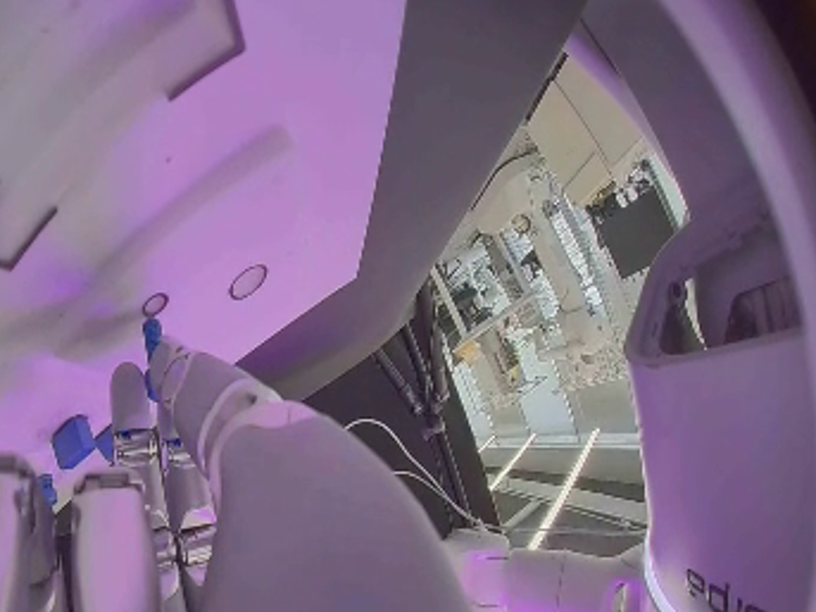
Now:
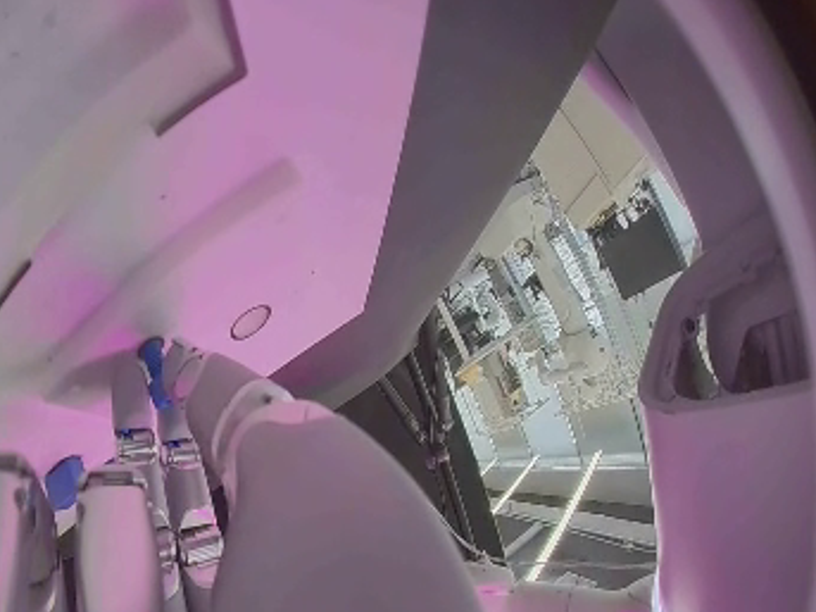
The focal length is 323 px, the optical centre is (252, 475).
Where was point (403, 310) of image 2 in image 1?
[397, 278]
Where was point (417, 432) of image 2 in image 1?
[412, 403]
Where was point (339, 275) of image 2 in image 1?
[332, 238]
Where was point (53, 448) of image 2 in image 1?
[62, 406]
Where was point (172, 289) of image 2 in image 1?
[176, 246]
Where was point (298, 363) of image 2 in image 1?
[295, 327]
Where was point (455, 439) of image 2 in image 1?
[452, 414]
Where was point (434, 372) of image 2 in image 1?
[429, 346]
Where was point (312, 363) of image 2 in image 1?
[309, 329]
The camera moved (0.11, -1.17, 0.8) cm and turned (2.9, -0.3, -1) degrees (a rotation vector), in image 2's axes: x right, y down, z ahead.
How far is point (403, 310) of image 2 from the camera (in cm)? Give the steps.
In image 1: (397, 278)
Lens distortion: too large to triangulate
Estimated depth ≈ 29.7 cm
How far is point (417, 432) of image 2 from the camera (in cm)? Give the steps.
In image 1: (412, 403)
Lens distortion: too large to triangulate
Estimated depth ≈ 63.8 cm
